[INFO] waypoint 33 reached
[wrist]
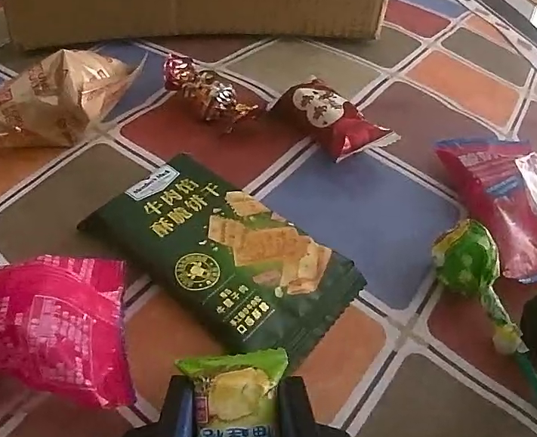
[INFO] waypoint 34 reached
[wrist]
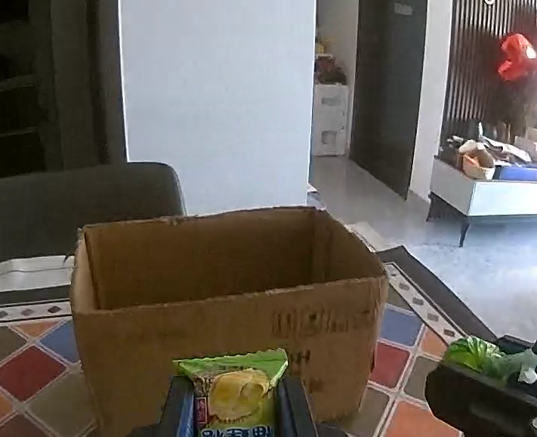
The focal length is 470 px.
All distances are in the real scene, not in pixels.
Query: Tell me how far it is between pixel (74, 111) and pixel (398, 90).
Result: 241.6 cm
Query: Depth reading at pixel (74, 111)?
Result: 144.7 cm
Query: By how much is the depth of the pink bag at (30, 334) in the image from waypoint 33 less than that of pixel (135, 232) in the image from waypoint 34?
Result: 31.6 cm
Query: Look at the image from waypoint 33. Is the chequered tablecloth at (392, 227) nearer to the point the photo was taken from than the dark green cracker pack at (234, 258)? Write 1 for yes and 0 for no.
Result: 0
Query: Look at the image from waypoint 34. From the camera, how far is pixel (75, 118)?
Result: 145.6 cm
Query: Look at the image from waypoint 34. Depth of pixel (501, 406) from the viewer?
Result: 11.3 cm
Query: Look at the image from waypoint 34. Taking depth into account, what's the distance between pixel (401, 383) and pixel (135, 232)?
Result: 30.1 cm
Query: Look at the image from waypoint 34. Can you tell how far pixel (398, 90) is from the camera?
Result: 318.4 cm
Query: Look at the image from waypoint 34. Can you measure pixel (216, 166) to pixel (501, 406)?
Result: 139.7 cm
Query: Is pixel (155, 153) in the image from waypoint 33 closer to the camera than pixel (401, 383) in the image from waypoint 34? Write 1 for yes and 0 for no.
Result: 1
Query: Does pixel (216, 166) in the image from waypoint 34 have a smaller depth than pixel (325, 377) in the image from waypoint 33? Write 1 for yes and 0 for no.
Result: 0
